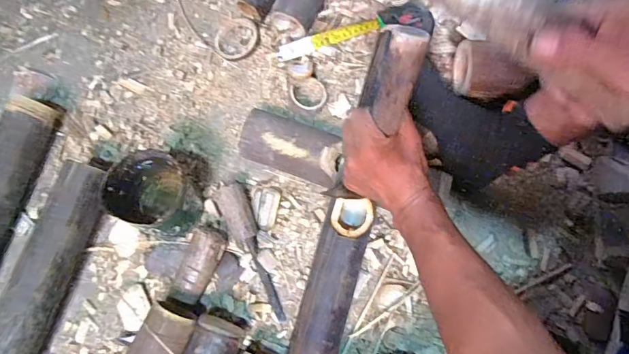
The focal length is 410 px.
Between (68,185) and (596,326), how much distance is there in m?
0.747

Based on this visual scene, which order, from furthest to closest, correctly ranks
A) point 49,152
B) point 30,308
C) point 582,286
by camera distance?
point 49,152
point 582,286
point 30,308

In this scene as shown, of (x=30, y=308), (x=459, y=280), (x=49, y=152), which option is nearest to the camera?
(x=459, y=280)

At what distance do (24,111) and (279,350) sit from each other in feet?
1.639

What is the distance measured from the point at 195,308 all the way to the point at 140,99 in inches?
13.36

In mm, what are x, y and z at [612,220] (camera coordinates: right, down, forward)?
(430, 63, 588)

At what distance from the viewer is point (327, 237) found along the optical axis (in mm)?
529

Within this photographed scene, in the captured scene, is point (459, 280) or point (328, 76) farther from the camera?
point (328, 76)

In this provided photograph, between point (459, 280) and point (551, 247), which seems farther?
point (551, 247)

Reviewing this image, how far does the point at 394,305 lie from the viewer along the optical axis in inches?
22.65

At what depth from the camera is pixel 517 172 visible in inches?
24.26

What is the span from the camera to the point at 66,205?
55.1 cm

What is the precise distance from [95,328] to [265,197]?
0.302m

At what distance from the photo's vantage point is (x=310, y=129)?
2.042 feet

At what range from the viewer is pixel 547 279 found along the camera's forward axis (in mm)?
583

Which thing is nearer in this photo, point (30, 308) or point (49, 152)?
point (30, 308)

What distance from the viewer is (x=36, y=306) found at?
1.727 ft

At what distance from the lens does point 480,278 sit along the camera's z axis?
0.359 meters

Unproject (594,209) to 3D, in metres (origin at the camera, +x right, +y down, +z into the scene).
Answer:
(0.410, 0.047, 0.596)

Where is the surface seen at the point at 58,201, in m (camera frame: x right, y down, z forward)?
(-0.344, 0.033, 0.548)

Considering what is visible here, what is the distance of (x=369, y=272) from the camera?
1.952ft

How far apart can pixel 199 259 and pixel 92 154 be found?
254 mm

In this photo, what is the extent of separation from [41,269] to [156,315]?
0.541 ft
